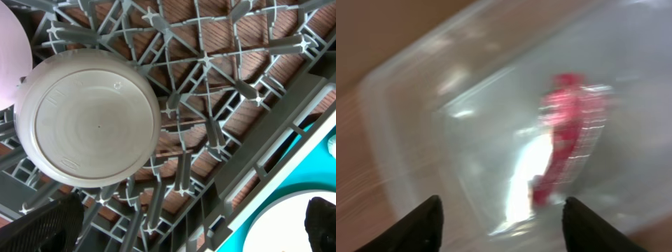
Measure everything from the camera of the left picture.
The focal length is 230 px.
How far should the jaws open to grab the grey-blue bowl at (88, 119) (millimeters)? 101
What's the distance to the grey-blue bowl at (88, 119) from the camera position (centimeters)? 17
